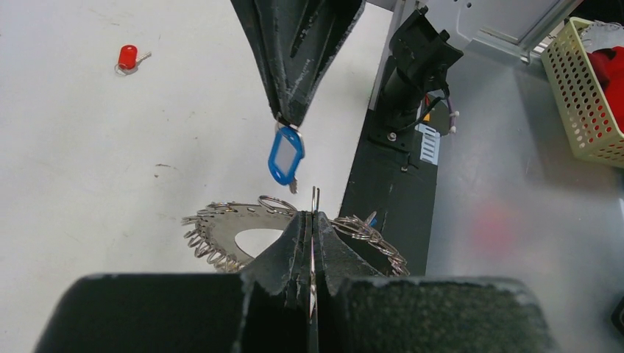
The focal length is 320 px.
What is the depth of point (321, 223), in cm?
12.1
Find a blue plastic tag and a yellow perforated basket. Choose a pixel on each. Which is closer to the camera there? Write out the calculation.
Blue plastic tag: pixel (287, 151), depth ≈ 18.4 cm
Yellow perforated basket: pixel (592, 130), depth ≈ 52.9 cm
Comparison: 18.4 < 52.9
Closer to the camera: blue plastic tag
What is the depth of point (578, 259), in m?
0.466
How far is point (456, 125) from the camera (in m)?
0.538
